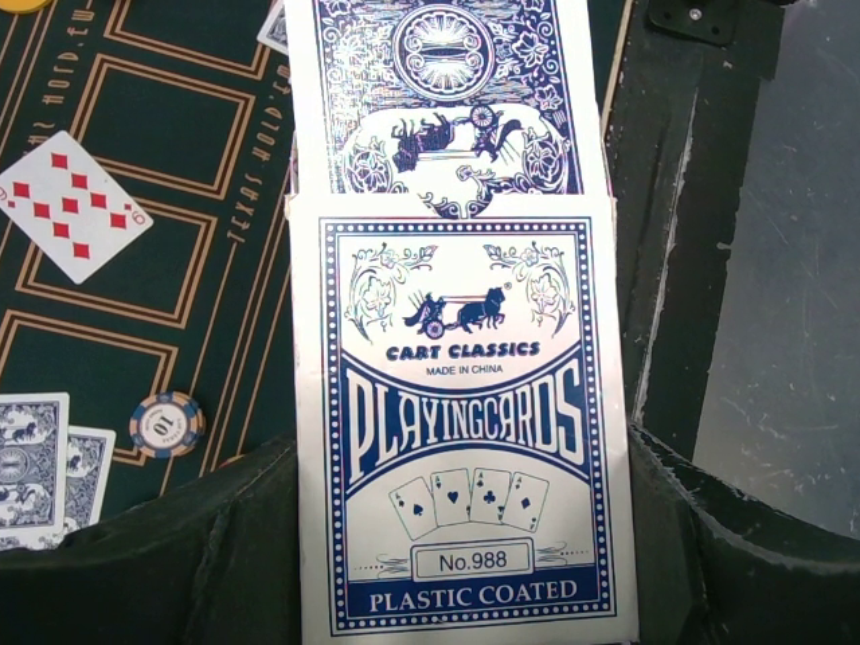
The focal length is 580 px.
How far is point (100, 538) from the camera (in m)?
0.071
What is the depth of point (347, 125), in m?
0.116
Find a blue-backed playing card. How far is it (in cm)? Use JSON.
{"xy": [7, 487], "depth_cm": 35.7}
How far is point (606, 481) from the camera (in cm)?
11.3
